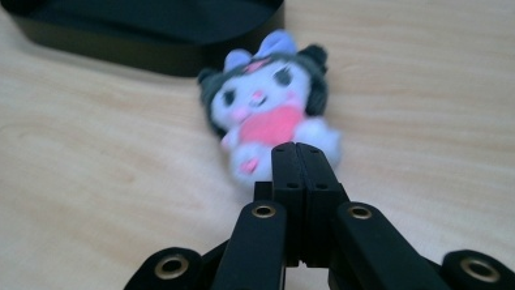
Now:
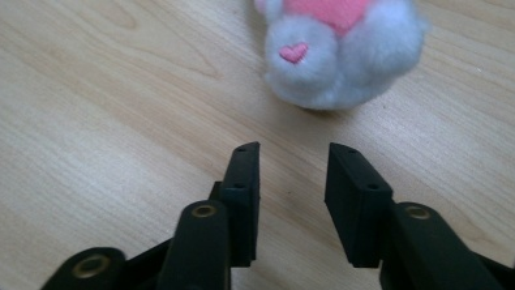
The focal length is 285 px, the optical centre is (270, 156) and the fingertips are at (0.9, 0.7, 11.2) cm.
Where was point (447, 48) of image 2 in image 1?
[378, 158]
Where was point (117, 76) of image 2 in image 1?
[113, 220]
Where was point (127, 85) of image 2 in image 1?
[120, 227]
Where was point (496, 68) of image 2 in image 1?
[420, 165]
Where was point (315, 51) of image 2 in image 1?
[262, 162]
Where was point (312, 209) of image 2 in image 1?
out of view
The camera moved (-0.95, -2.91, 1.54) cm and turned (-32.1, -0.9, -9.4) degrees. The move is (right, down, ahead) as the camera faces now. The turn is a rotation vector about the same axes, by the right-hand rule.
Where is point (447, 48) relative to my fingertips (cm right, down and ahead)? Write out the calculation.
Match in image 1: (378, 158)
Lens distortion: small
With the camera's turn undone = (378, 158) rotated by (32.1, 0.9, 9.4) degrees = (413, 3)
Shift in y = 3 − 48 = -45 px
Pixels from centre = 3 − 156 = -153 px
Depth = (focal length × move down − pixels from centre × move ahead) ÷ shift = (285 × (-2.91) − (-153) × 1.54) ÷ (-45) = (-829.35 − (-235.62)) ÷ (-45) = -593.73 ÷ (-45) = 13.2 cm
Right of the camera = (x − centre x) × depth ÷ focal length = (447 − 270) × 13.2 ÷ 285 = 8.2 cm
Down from the camera = (y − centre y) × depth ÷ focal length = (48 − 156) × 13.2 ÷ 285 = -5.0 cm
From the fingertips = (right, down, depth) − fingertips = (8.2, -5.0, 13.2) − (0.9, 0.7, 11.2) = (7.3, -5.7, 2.0) cm
If I closed now, would that point be between the fingertips? no
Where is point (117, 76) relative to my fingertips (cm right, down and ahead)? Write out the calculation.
Match in image 1: (113, 220)
Lens distortion: small
With the camera's turn undone = (113, 220) rotated by (32.1, 0.9, 9.4) degrees = (115, 28)
Shift in y = 28 − 76 = -48 px
Pixels from centre = 28 − 156 = -128 px
Depth = (focal length × move down − pixels from centre × move ahead) ÷ shift = (285 × (-2.91) − (-128) × 1.54) ÷ (-48) = (-829.35 − (-197.12)) ÷ (-48) = -632.23 ÷ (-48) = 13.2 cm
Right of the camera = (x − centre x) × depth ÷ focal length = (117 − 270) × 13.2 ÷ 285 = -7.1 cm
Down from the camera = (y − centre y) × depth ÷ focal length = (76 − 156) × 13.2 ÷ 285 = -3.7 cm
From the fingertips = (right, down, depth) − fingertips = (-7.1, -3.7, 13.2) − (0.9, 0.7, 11.2) = (-8.0, -4.4, 2.0) cm
If I closed now, would that point be between the fingertips? no
